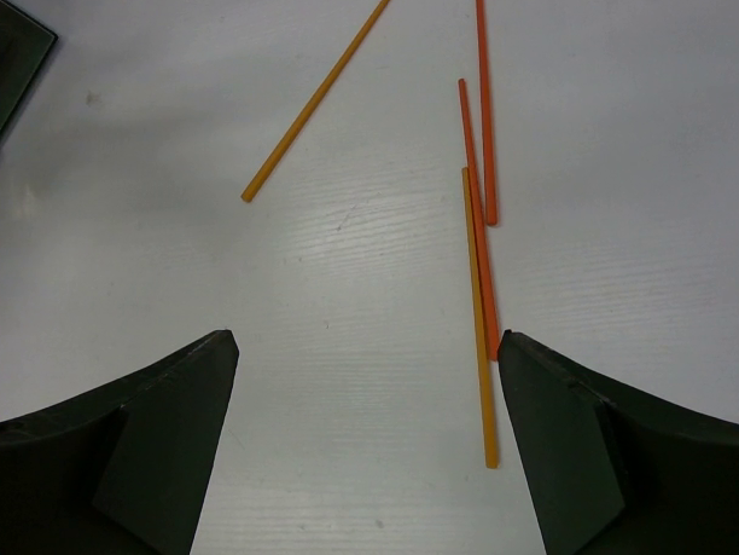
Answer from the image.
From where the camera stands, is pixel column 607, row 470 or pixel column 257, row 409 closer?
Answer: Pixel column 607, row 470.
depth of pixel column 275, row 341
(in inches)
Answer: 13.2 inches.
in the picture how much farther away pixel column 38, row 306 is than pixel column 490, row 94
(in inches)
Answer: 3.6 inches.
Measure how far pixel column 607, row 470 and pixel column 38, row 306 are from each other. (in inches)
Answer: 18.1 inches.
From the camera, how far is pixel column 442, row 319? (in inches)
Answer: 12.0 inches.
Would pixel column 92, row 195 be more than 12 inches from the camera in this shot?
Answer: Yes.
Measure the straight-line distance from pixel column 275, row 341 to pixel column 490, row 94. (in inches)
Answer: 8.7 inches.
